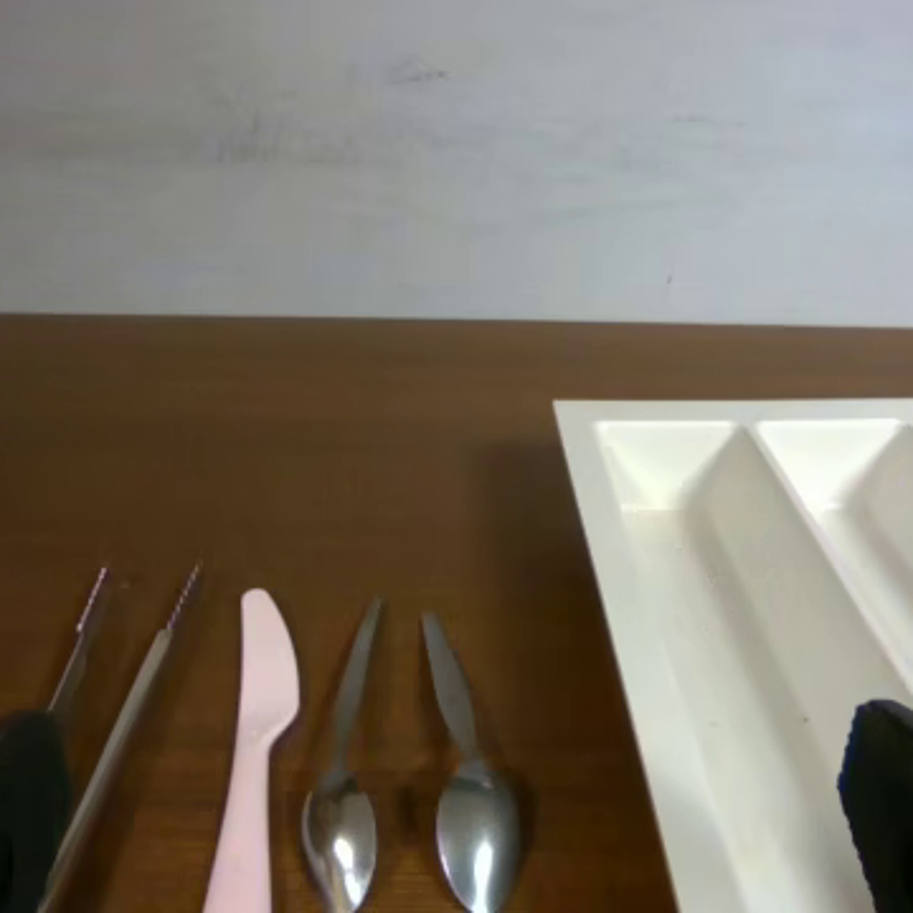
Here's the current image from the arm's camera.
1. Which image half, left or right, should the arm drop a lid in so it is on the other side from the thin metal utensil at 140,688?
right
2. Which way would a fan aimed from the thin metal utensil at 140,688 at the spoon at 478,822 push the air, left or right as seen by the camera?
right
